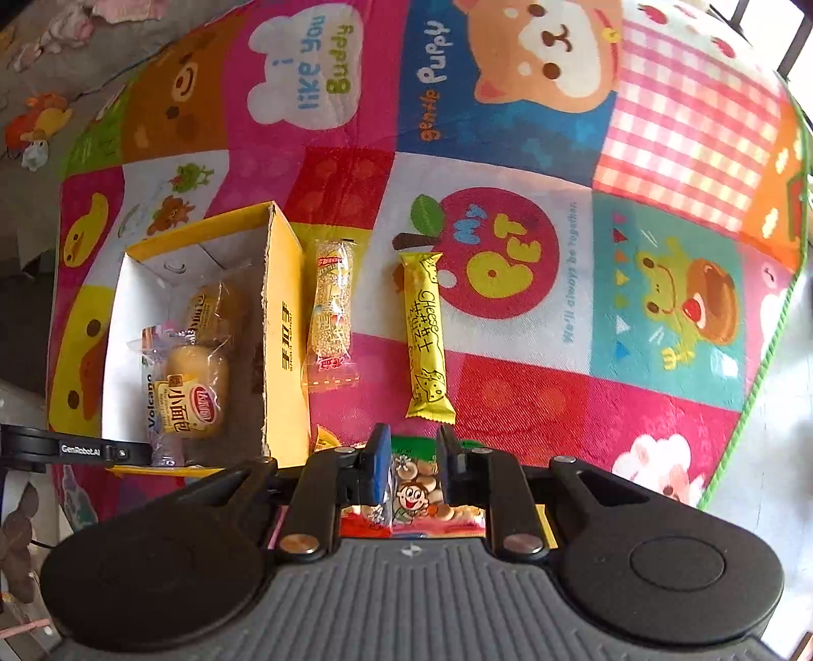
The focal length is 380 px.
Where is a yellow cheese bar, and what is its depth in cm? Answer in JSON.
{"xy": [426, 338], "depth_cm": 27.9}
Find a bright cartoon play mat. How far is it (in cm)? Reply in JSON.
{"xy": [507, 152], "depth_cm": 32.8}
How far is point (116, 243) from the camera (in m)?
0.372
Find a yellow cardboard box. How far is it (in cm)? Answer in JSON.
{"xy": [285, 335], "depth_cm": 25.5}
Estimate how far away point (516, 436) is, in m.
0.266
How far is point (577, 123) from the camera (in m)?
0.288
